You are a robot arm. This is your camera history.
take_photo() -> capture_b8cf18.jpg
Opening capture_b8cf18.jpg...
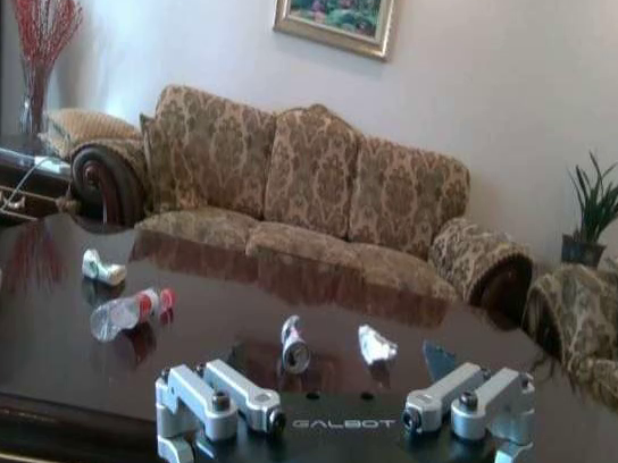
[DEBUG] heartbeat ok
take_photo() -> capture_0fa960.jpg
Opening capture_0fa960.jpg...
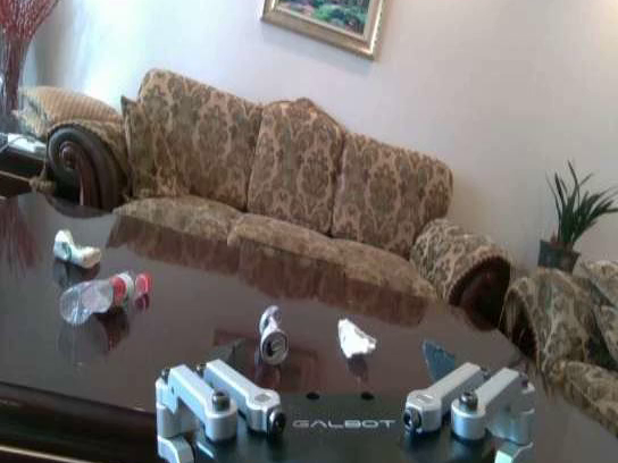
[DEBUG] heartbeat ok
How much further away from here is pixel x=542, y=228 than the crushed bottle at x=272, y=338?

206 centimetres

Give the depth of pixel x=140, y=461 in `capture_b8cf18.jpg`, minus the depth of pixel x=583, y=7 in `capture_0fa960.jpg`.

-203 centimetres

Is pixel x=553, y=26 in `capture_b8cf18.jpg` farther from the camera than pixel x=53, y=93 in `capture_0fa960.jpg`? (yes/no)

yes

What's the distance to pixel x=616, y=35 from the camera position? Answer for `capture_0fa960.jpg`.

265 centimetres

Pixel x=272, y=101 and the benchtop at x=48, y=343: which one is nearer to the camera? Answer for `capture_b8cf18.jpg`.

the benchtop at x=48, y=343

